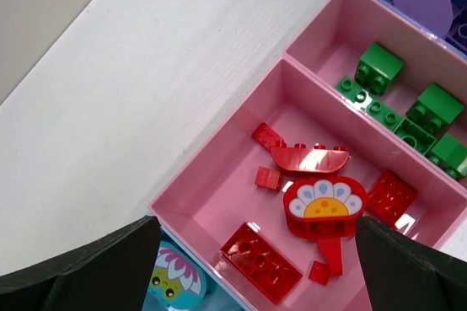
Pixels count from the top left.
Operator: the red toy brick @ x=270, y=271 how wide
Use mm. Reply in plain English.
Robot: It measures about 32 mm.
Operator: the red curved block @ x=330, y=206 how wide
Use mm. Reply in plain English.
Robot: The red curved block @ x=330, y=206: about 59 mm.
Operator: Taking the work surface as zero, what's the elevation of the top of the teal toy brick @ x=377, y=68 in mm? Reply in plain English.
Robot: Its top is 37 mm up.
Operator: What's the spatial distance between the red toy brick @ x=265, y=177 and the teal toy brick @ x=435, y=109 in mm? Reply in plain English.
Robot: Looks like 145 mm.
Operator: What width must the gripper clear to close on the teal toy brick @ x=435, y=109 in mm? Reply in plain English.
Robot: About 31 mm across.
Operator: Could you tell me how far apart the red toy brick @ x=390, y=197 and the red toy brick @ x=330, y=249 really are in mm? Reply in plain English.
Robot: Looks like 63 mm.
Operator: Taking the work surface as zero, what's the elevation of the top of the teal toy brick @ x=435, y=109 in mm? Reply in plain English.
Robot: It reaches 36 mm.
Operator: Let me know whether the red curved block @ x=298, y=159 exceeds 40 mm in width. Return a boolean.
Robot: false
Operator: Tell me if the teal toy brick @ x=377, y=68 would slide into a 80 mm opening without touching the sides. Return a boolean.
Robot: true
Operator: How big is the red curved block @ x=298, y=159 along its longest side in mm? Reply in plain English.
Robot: About 58 mm.
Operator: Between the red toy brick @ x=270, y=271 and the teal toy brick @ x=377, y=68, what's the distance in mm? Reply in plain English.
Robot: Straight line: 186 mm.
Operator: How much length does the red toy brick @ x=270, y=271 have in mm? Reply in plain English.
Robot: 63 mm end to end.
